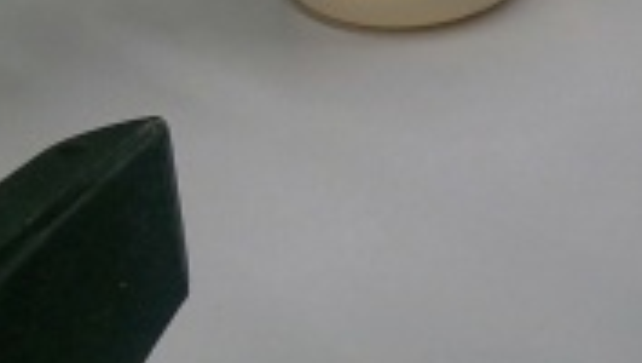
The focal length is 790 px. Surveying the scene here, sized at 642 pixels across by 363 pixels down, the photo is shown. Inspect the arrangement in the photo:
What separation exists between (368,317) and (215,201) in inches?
2.48

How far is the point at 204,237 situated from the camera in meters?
0.219

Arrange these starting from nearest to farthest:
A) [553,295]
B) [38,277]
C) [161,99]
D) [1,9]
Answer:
[38,277] → [553,295] → [161,99] → [1,9]

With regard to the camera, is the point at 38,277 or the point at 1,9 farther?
the point at 1,9

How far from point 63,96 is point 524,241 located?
0.549ft

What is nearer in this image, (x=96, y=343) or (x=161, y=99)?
(x=96, y=343)

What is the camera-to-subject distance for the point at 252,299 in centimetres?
20.0

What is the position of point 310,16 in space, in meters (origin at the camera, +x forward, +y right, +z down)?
(0.307, -0.003, -0.063)

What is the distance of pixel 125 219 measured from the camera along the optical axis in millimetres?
83

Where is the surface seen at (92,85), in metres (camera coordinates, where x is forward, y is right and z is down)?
(0.288, -0.075, -0.033)

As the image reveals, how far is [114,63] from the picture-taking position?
0.298 meters

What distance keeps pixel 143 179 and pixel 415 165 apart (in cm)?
15.1

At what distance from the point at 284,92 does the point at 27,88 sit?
8.8cm

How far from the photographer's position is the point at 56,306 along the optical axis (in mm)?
73

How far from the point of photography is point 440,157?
0.754 ft

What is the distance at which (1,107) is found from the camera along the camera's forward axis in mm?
286

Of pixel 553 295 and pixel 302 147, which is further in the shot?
pixel 302 147

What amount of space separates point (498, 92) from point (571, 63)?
0.030 meters

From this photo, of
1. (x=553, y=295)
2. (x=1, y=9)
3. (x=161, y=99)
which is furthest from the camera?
(x=1, y=9)

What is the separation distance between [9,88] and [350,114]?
120mm

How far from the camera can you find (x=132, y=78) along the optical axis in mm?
289

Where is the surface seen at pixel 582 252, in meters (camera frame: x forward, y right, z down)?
(0.192, 0.065, 0.018)

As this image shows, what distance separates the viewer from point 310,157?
23.9 cm
